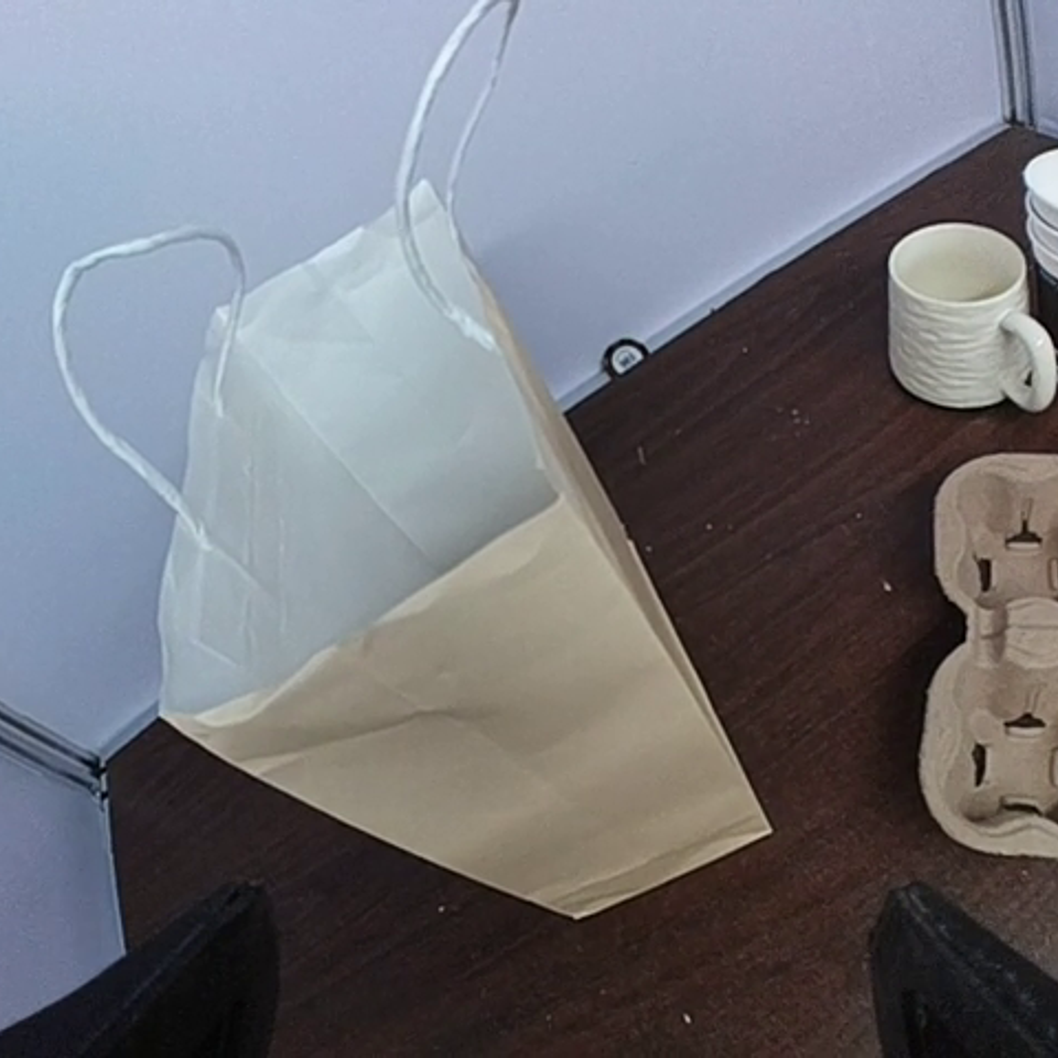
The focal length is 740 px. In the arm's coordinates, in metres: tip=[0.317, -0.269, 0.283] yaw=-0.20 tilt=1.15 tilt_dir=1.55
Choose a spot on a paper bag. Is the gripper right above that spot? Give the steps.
Paper bag: at (419, 633)
Going straight down, the gripper lands at: (790, 1018)
Offset right in the picture ≈ -0.037 m
Offset up in the picture ≈ 0.063 m
Picture right, in the arm's axes = (cos(yaw), sin(yaw)) = (cos(-0.20), sin(-0.20)) = (0.980, -0.199)
Picture up, in the arm's axes = (-sin(yaw), cos(yaw)) = (0.199, 0.980)
Move = offset right × picture right + offset up × picture up = -0.037 × (0.980, -0.199) + 0.063 × (0.199, 0.980) = (-0.024, 0.069) m
Target = tip + move = (0.317, -0.269) + (-0.024, 0.069) = (0.293, -0.200) m
Length of the move = √((-0.024)² + 0.069²) = 0.073 m
Lined up (within 0.02 m)? 0.073 ≥ 0.02, so no
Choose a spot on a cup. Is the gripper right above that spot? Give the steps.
Cup: at (968, 347)
Going straight down, the gripper lands at: (790, 1018)
Offset right in the picture ≈ 0.177 m
Offset up in the picture ≈ 0.330 m
Picture right, in the arm's axes = (cos(yaw), sin(yaw)) = (cos(-0.20), sin(-0.20)) = (0.980, -0.199)
Picture up, in the arm's axes = (-sin(yaw), cos(yaw)) = (0.199, 0.980)
Move = offset right × picture right + offset up × picture up = 0.177 × (0.980, -0.199) + 0.330 × (0.199, 0.980) = (0.239, 0.288) m
Target = tip + move = (0.317, -0.269) + (0.239, 0.288) = (0.556, 0.019) m
Length of the move = √(0.239² + 0.288²) = 0.374 m
Lined up (within 0.02 m)? 0.374 ≥ 0.02, so no
